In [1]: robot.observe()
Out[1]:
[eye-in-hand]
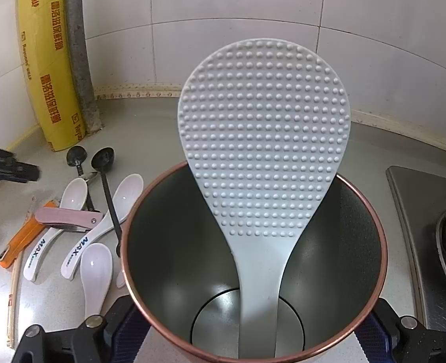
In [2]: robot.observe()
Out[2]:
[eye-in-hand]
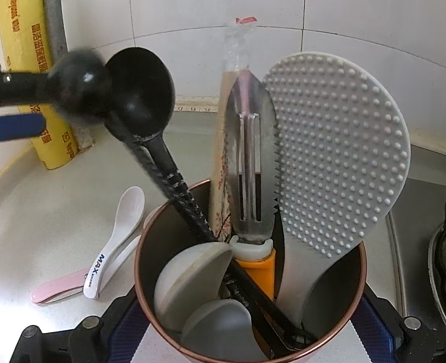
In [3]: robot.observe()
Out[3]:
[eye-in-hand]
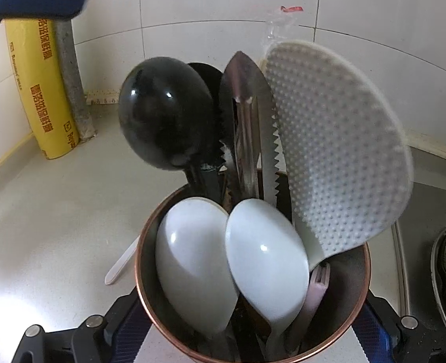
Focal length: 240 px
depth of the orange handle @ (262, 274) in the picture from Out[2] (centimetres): 9.7
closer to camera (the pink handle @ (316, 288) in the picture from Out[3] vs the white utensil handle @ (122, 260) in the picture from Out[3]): pink handle
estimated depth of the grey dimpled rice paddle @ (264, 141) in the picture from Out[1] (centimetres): 8.7
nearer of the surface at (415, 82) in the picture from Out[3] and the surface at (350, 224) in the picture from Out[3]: surface at (350, 224) in the picture from Out[3]
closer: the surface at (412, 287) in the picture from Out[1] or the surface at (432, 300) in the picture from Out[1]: surface at (432, 300) in the picture from Out[1]
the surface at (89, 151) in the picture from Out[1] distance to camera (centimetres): 38.9
